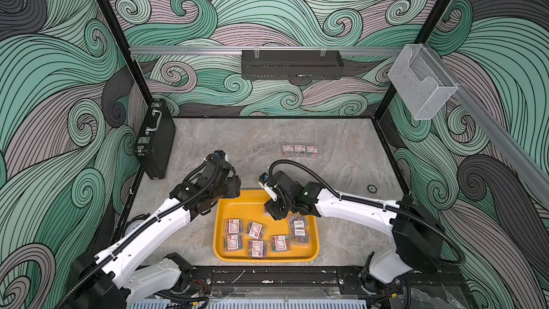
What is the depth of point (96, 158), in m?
0.817
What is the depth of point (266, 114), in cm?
127.5
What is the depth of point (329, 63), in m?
0.961
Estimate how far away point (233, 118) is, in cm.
123.8
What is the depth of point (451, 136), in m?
0.809
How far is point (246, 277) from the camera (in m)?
0.757
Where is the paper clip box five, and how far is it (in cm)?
(254, 230), 83.1 cm
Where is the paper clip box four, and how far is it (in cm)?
(233, 227), 84.0 cm
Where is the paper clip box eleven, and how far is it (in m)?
(288, 150), 1.067 m
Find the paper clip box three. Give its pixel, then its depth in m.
(300, 150), 1.074 m
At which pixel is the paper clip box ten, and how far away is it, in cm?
(298, 236), 82.7 cm
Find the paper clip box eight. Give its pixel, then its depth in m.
(281, 243), 0.804 m
